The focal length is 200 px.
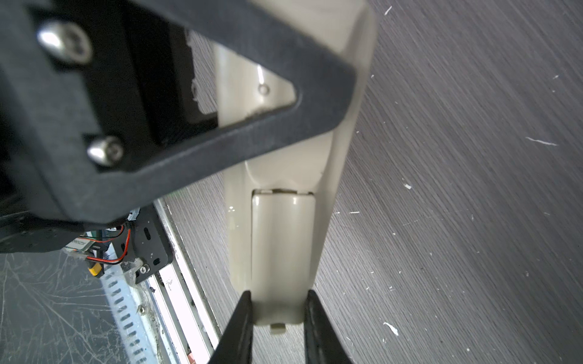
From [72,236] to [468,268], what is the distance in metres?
0.38

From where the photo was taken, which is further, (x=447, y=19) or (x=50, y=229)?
(x=447, y=19)

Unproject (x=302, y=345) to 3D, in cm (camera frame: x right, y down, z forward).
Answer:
(2.7, 16.6, 22.4)

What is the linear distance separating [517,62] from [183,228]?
0.39 metres

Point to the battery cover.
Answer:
(282, 252)

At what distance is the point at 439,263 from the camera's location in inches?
7.85

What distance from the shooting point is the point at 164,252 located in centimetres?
25.4

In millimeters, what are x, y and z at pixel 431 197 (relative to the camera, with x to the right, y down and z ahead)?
(153, 13, 203)

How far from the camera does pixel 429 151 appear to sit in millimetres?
205

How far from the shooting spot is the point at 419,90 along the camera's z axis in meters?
0.21

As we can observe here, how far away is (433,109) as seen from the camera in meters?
0.21

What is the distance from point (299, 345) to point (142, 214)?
0.787 feet

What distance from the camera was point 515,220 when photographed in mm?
188

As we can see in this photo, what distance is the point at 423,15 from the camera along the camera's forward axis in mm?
211

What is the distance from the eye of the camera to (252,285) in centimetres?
8.2

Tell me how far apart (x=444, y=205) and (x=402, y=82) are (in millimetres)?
125

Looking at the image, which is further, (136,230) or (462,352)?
(136,230)

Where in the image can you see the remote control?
(284, 176)

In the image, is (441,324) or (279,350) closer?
(441,324)
